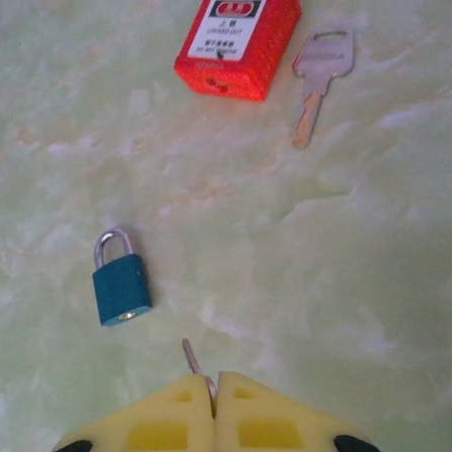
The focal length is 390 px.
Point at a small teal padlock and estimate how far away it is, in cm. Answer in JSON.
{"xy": [120, 284], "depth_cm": 16.6}
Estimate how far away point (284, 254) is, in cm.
14.7
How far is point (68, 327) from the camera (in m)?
0.189
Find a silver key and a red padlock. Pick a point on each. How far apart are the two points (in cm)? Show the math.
Silver key: pixel (326, 57), depth ≈ 15.7 cm
Red padlock: pixel (237, 40), depth ≈ 15.5 cm
Gap across the image ≈ 3.7 cm
Depth gap = 15.7 − 15.5 = 0.2 cm
Total distance = √(gap across the image² + depth gap²) = √(3.7² + 0.2²) = 3.7 cm
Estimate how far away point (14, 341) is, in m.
0.204
